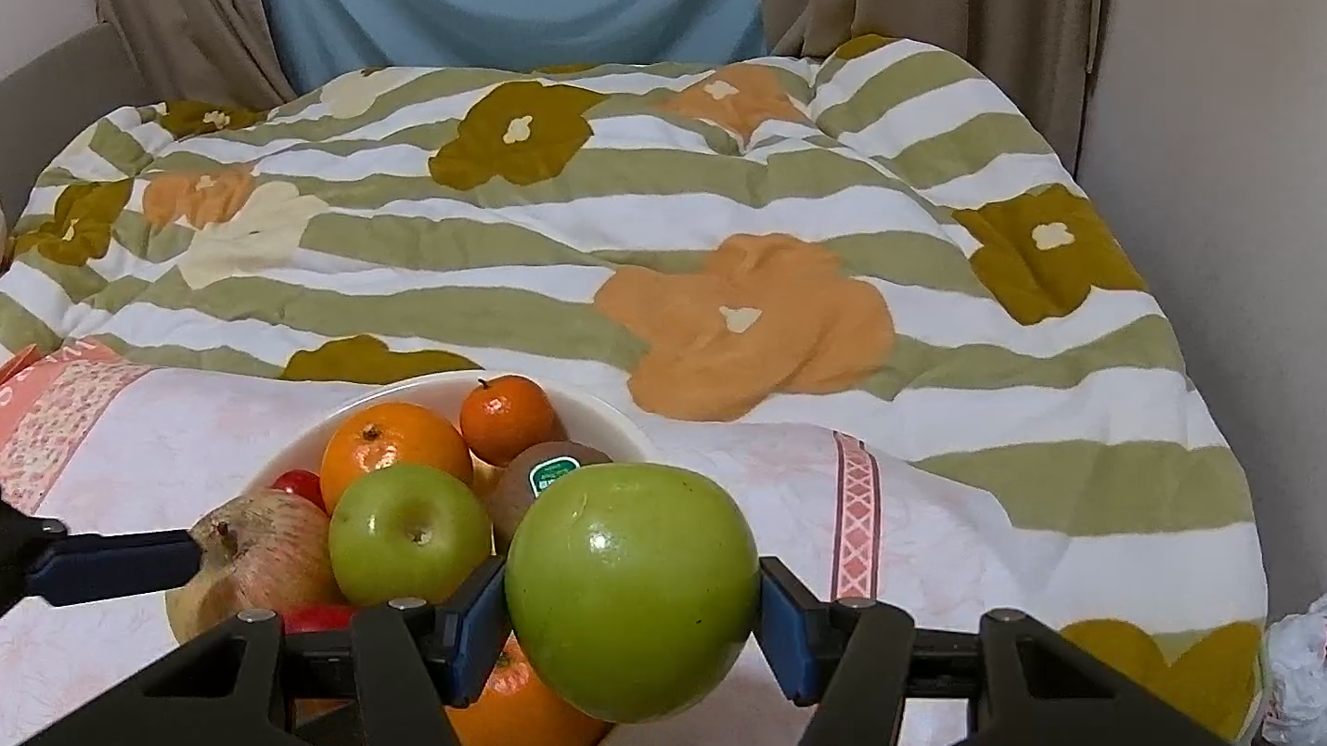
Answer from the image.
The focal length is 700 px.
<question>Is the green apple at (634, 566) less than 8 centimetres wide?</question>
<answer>Yes.</answer>
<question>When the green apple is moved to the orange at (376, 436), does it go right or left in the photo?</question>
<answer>Left.</answer>
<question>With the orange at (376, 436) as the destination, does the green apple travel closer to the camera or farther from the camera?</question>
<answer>Farther.</answer>
